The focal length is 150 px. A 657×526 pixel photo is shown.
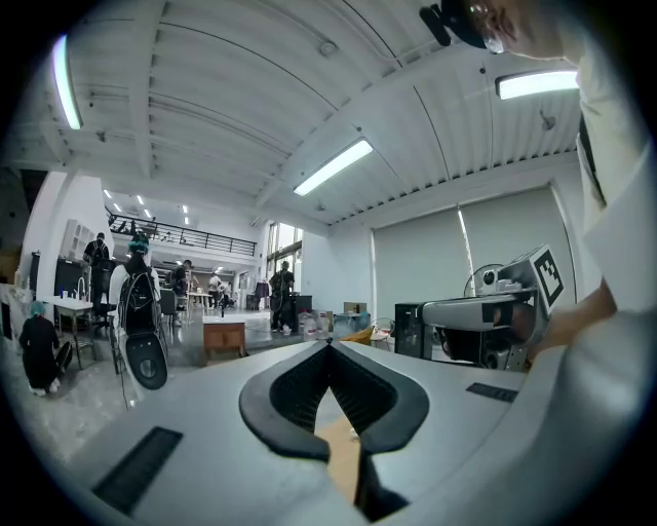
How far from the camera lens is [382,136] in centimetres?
146.0

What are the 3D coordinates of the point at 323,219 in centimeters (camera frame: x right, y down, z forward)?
(-11.4, -97.5, 368.9)

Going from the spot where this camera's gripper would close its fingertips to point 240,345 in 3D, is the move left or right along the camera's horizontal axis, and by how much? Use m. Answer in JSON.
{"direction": "left", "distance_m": 1.356}

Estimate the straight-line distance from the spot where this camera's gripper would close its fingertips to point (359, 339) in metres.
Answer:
2.25

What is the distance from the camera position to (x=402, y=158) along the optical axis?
176.8 cm

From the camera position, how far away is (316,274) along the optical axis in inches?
171.43

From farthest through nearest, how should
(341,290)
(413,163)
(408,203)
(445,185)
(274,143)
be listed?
(341,290) > (408,203) > (445,185) > (413,163) > (274,143)

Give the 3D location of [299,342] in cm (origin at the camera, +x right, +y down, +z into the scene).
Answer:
(-59.1, 168.3, 286.8)

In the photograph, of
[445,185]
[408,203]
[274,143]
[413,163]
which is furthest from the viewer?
[408,203]

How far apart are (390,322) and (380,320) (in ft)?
0.74

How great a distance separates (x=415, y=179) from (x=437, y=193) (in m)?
0.51

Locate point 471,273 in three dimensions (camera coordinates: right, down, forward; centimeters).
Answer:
(224.5, 22.8, 190.6)

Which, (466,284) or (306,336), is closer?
(466,284)

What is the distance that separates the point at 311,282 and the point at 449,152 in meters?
4.22

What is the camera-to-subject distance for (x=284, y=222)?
10.407ft

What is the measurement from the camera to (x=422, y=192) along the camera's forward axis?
7.883 feet

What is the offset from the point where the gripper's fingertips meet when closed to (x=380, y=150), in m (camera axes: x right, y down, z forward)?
(0.652, -1.443, 1.569)

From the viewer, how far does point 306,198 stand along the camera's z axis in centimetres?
282.1

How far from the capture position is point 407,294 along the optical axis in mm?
2641

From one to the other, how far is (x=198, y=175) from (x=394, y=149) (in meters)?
2.92

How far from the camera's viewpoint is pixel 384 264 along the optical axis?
3.06 m

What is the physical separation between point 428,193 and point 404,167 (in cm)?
77.5

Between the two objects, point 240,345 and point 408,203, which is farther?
point 408,203

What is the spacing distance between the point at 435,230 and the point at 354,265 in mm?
1798

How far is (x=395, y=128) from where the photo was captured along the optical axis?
4.382 ft

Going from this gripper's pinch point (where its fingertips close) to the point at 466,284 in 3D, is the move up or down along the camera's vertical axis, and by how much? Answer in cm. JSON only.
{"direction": "down", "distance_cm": 33.5}
